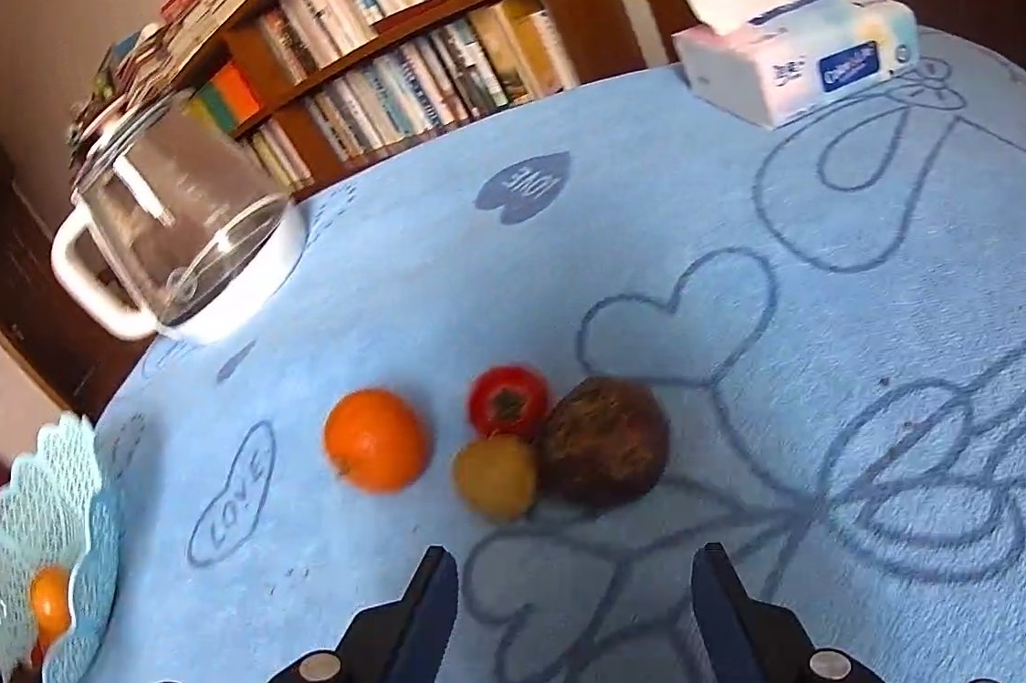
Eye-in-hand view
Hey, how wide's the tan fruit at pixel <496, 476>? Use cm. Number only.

2.6

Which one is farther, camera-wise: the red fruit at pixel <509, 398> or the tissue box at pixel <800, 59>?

tissue box

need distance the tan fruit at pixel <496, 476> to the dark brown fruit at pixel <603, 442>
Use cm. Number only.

3.4

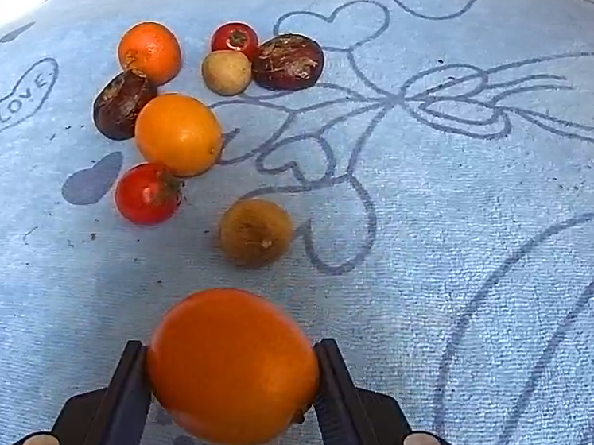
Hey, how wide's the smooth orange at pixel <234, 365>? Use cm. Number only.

3.9

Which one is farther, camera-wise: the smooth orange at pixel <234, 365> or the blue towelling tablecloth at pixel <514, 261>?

blue towelling tablecloth

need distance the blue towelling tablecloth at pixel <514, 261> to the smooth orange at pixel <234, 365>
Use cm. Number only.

12.9

